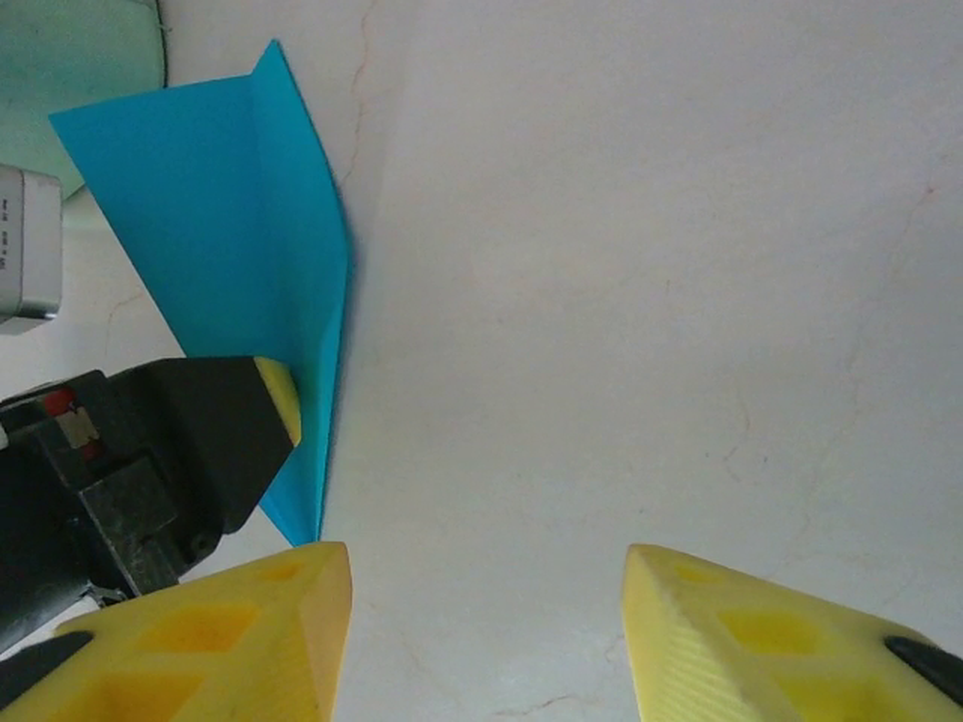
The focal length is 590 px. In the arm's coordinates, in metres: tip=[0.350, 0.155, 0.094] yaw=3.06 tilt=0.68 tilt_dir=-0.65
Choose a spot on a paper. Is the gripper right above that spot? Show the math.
Paper: pixel (205, 173)
Going straight down, the gripper lands at: (654, 456)
Gap right in the picture: about -0.166 m
Gap up in the picture: about 0.089 m
Picture right, in the arm's axes = (cos(yaw), sin(yaw)) = (cos(3.06), sin(3.06)) = (-0.997, 0.082)
Picture up, in the arm's axes = (-sin(yaw), cos(yaw)) = (-0.082, -0.997)
Move = gap right * picture right + gap up * picture up = -0.166 * (-0.997, 0.082) + 0.089 * (-0.082, -0.997) = (0.158, -0.102) m
Goal = tip + move = (0.350, 0.155) + (0.158, -0.102) = (0.508, 0.053) m
Length of the move = sqrt(0.158^2 + (-0.102)^2) = 0.188 m
Lined up (within 0.02 m)? 0.188 >= 0.02, so no
